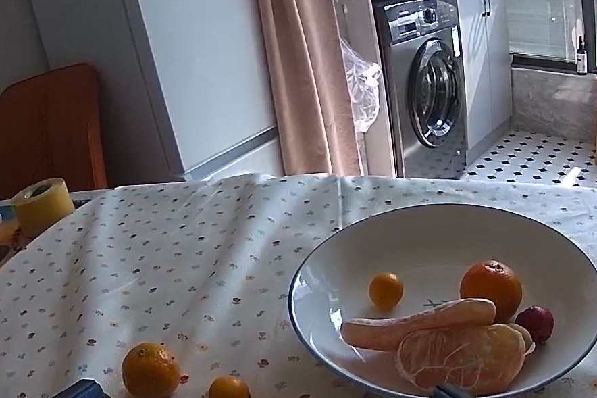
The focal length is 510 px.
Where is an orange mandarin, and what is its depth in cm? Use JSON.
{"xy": [150, 371], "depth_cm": 30.6}
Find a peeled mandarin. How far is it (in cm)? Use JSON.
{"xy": [459, 360], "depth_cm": 25.6}
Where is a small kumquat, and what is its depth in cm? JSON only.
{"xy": [229, 396], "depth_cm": 28.8}
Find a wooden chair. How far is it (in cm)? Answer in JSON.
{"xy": [40, 129], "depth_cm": 117.0}
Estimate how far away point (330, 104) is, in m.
1.33
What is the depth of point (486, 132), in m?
2.27
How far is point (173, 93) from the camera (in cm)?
105.5
